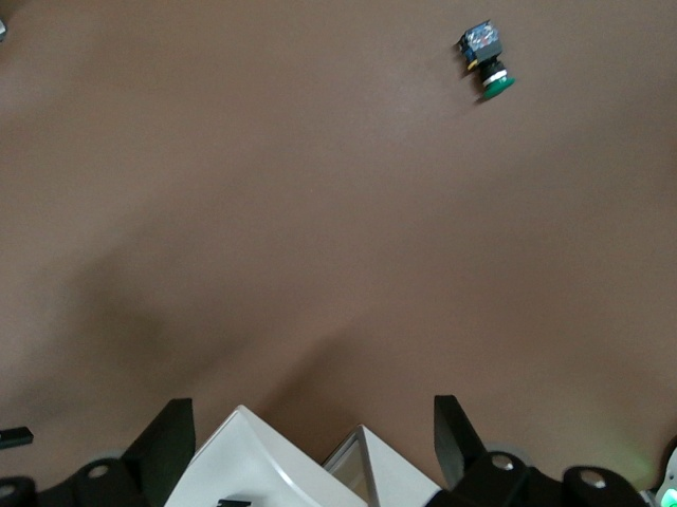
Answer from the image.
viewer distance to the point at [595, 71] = 20.1 in
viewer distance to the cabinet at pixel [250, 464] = 15.6 in
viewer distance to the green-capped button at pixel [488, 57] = 18.7 in
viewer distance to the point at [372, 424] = 21.9 in
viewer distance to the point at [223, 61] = 19.1 in
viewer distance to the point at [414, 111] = 19.9 in
